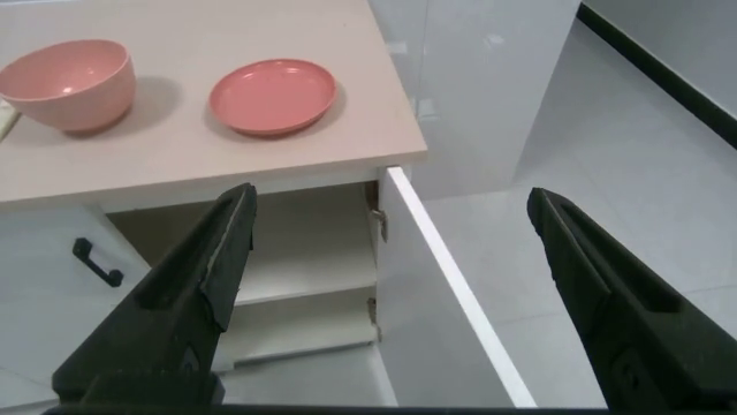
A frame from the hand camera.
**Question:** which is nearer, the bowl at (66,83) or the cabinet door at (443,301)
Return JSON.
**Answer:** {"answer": "cabinet door"}

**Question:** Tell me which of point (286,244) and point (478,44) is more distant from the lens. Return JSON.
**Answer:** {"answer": "point (478,44)"}

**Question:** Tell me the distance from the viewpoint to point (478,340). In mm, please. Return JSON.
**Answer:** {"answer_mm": 348}

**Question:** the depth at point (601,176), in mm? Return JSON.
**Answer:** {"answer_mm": 1492}

